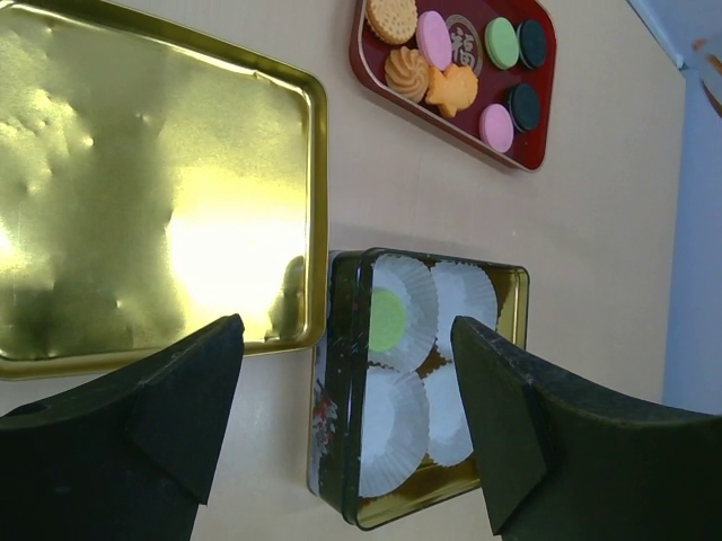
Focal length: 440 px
Please determine how far apart point (197, 54) and point (210, 461) are.
[a] 470 mm
[b] 220 mm
[c] 2145 mm
[d] 1005 mm
b

Please determine how far apart point (439, 23) and point (298, 358) are.
[a] 794 mm
[b] 471 mm
[c] 279 mm
[d] 165 mm
c

Please determine how far apart point (11, 204) and point (288, 231) are.
[a] 289 mm
[b] 139 mm
b

Who's closer to the camera, point (210, 461) or point (288, 231)?
[a] point (210, 461)
[b] point (288, 231)
a

